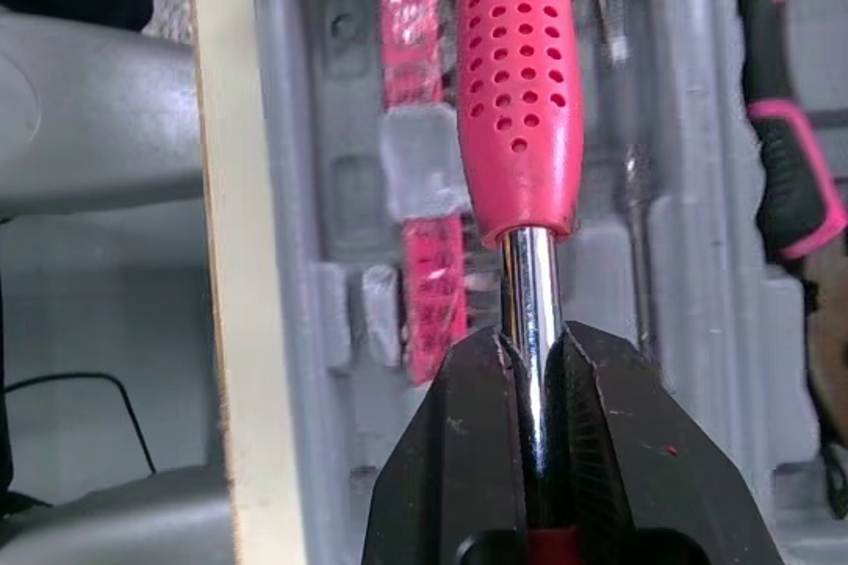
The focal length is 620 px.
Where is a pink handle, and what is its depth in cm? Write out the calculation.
Location: (518, 97)
Opposite edges: (460, 83), (578, 77)
Size in the image = √((578 − 460)² + (83 − 77)²) = 118 px
True size ≈ 2.0 cm
Distance from the camera = focal length × true size ÷ size in the image = 620 × 2.0 ÷ 118 = 10.5 cm
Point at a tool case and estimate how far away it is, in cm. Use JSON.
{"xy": [728, 305], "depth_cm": 17.0}
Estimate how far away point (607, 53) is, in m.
0.18
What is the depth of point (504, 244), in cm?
9.9
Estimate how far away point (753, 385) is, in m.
0.17
